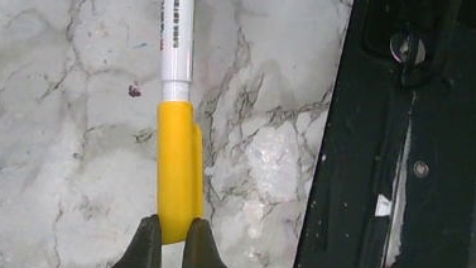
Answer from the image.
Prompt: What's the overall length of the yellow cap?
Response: ~4.0 cm.

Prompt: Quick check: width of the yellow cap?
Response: ~1.3 cm.

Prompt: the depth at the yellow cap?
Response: ~14.3 cm.

